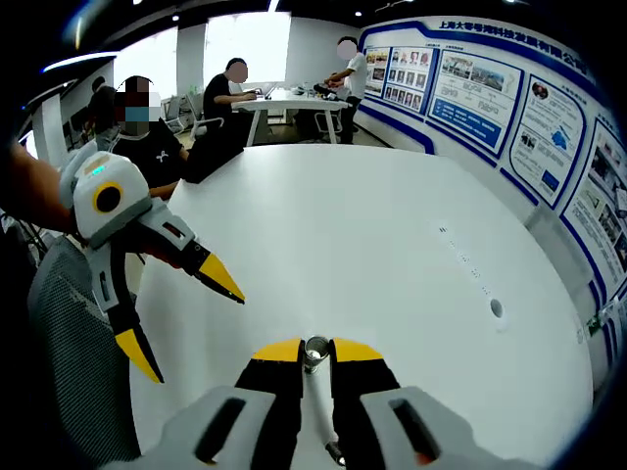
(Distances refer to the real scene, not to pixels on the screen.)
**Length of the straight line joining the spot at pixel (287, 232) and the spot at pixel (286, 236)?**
A string stretched from the spot at pixel (287, 232) to the spot at pixel (286, 236) would measure 1 cm.

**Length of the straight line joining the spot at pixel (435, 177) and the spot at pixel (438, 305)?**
A string stretched from the spot at pixel (435, 177) to the spot at pixel (438, 305) would measure 52 cm.

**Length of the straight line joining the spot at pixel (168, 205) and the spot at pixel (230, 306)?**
A string stretched from the spot at pixel (168, 205) to the spot at pixel (230, 306) would measure 31 cm.

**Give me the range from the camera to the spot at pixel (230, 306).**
Seen from the camera, the spot at pixel (230, 306) lies at a depth of 24 cm.

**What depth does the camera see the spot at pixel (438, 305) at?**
The estimated depth of the spot at pixel (438, 305) from the camera is 27 cm.

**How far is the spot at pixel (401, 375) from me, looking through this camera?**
By my estimate, the spot at pixel (401, 375) is 20 cm from the camera.

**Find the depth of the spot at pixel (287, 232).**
The depth of the spot at pixel (287, 232) is 35 cm.

